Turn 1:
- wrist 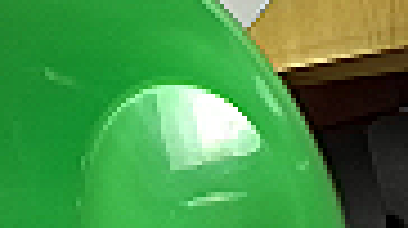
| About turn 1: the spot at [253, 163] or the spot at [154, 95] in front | spot at [253, 163] |
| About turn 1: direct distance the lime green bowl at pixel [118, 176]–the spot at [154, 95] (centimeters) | 3.9 |
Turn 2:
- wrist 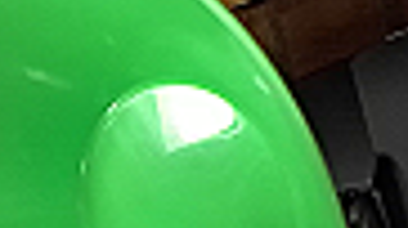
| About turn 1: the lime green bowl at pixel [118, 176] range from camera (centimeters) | 18.4 |
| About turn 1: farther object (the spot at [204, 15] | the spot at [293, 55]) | spot at [293, 55] |
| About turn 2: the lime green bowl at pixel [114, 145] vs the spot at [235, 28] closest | spot at [235, 28] |
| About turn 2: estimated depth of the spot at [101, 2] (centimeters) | 16.8 |
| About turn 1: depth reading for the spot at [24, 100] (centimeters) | 18.7 |
